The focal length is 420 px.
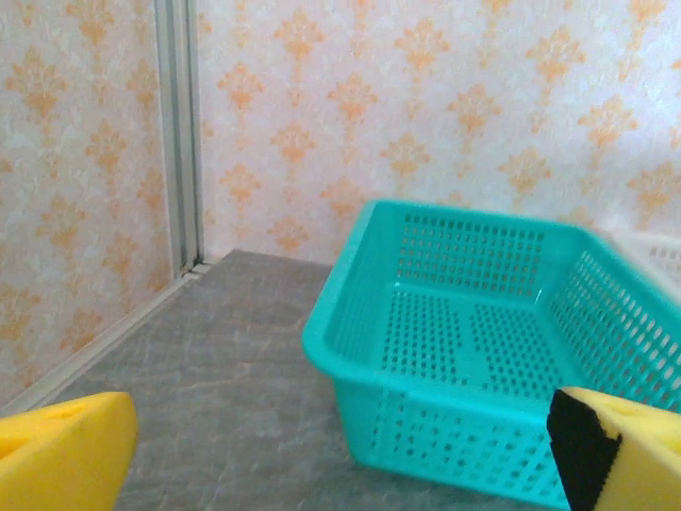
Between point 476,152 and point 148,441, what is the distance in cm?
44.1

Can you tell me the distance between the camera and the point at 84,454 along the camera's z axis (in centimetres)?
7.9

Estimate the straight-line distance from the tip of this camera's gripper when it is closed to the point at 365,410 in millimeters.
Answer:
155

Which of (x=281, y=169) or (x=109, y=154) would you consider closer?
(x=109, y=154)

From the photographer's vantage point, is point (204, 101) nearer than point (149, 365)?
No

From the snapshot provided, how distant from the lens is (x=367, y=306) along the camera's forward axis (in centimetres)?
39.9

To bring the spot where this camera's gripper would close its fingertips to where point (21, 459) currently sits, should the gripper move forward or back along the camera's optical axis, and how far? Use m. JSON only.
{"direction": "back", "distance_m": 0.028}

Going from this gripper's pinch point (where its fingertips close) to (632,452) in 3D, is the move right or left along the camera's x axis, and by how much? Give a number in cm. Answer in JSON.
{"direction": "right", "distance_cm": 4.7}

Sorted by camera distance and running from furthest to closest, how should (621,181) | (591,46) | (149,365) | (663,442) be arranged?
(621,181) → (591,46) → (149,365) → (663,442)

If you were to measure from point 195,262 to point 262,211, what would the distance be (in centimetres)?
12.7

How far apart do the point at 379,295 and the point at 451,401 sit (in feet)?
0.930

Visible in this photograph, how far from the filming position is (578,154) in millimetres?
473

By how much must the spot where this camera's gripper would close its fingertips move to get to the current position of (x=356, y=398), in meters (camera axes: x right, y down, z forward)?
(0.011, 0.045, 0.141)

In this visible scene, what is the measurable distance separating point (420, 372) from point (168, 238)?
1.273 ft

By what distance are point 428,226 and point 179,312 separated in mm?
304

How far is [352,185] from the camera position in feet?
1.775

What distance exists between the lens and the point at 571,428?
85 millimetres

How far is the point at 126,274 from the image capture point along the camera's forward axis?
0.503 meters

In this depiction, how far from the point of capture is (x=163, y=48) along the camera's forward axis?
0.488m

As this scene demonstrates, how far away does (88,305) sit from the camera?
0.449 meters

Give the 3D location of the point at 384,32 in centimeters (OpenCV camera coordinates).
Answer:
(5.5, -25.2, 46.9)

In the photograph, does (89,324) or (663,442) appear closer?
(663,442)

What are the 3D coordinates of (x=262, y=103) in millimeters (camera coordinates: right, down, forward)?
(-92, -192, 526)

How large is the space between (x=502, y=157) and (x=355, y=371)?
37.6 cm

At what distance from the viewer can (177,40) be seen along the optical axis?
1.621ft

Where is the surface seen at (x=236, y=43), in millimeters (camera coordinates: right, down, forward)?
(-120, -259, 505)

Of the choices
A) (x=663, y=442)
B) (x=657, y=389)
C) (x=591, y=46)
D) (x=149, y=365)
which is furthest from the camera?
(x=591, y=46)
